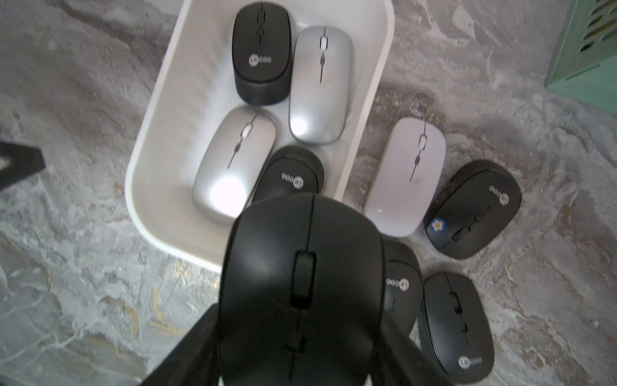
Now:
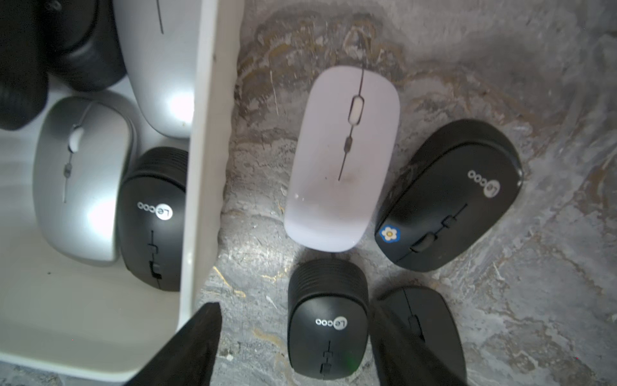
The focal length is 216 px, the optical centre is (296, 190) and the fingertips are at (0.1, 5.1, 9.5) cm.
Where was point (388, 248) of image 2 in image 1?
[435, 238]
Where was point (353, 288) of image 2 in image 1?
[412, 261]
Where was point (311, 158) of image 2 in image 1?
[393, 165]
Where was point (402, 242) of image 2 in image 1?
[446, 232]
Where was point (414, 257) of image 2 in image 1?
[453, 245]
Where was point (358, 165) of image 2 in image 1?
[422, 173]
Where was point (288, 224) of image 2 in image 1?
[369, 210]
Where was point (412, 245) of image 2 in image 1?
[453, 235]
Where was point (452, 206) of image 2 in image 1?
[480, 207]
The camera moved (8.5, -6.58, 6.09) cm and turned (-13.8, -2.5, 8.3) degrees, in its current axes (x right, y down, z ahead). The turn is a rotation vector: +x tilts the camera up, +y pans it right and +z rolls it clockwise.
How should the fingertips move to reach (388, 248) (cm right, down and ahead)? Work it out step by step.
In image 1: (435, 238)
Lens distortion: small
Without the rotation = (435, 238) rotated by (13.8, 2.5, -8.3) degrees = (449, 165)
Shift in y = 165 - 248 = -83 px
Pixels from centre = 165 - 190 = -25 px
Depth = (focal length * move down - pixels from centre * move ahead) / shift = (216 * (-6.58) - (-25) * 6.09) / (-83) = (-1421.28 - (-152.25)) / (-83) = -1269.03 / (-83) = 15.3 cm
Right of the camera ≈ 6.6 cm
Down from the camera ≈ 3.9 cm
From the fingertips = (right, down, depth) - fingertips = (6.6, 3.9, 15.3) - (0.1, 5.1, 9.5) = (6.5, -1.2, 5.8) cm
Between the fingers? no
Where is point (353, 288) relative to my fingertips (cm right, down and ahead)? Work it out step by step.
In image 1: (412, 261)
Lens distortion: small
Without the rotation = (412, 261) rotated by (13.8, 2.5, -8.3) degrees = (425, 190)
Shift in y = 190 - 288 = -98 px
Pixels from centre = 190 - 190 = 0 px
Depth = (focal length * move down - pixels from centre * move ahead) / shift = (216 * (-6.58) - 0 * 6.09) / (-98) = (-1421.28 - 0) / (-98) = -1421.28 / (-98) = 14.5 cm
Right of the camera ≈ 3.9 cm
Down from the camera ≈ 6.1 cm
From the fingertips = (right, down, depth) - fingertips = (3.9, 6.1, 14.5) - (0.1, 5.1, 9.5) = (3.8, 1.0, 5.0) cm
Between the fingers? no
